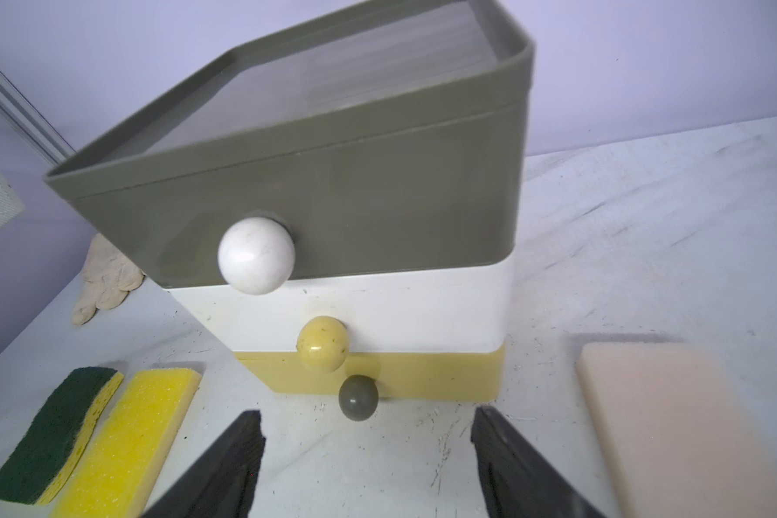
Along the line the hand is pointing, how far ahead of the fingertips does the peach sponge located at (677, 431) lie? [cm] 5.3 centimetres
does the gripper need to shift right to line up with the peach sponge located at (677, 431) yes
